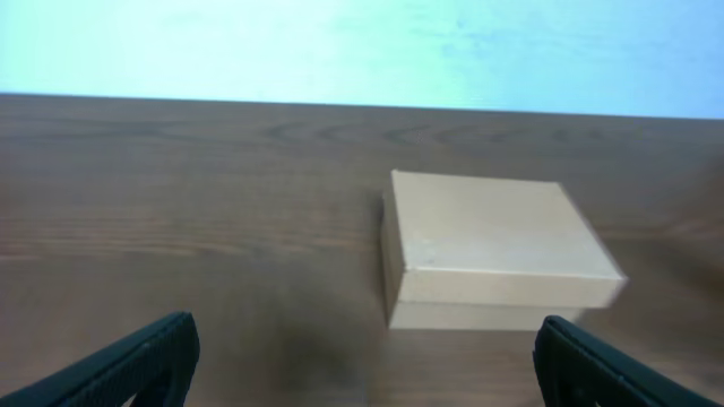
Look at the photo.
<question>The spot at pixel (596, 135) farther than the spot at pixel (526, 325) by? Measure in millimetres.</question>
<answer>Roughly 338 millimetres</answer>
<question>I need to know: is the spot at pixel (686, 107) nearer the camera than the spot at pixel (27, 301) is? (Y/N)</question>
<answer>N</answer>
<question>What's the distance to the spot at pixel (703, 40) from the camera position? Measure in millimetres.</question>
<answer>Roughly 692 millimetres</answer>
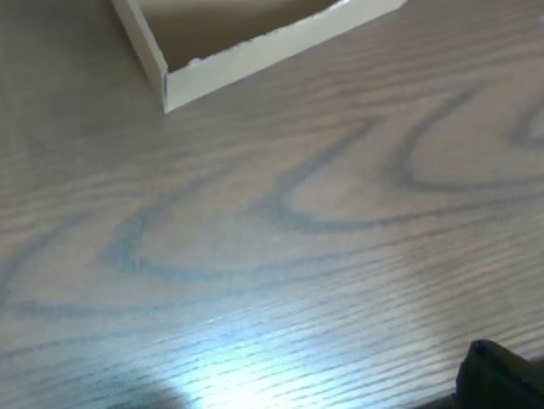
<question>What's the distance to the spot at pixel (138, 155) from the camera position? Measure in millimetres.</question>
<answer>Roughly 377 millimetres</answer>
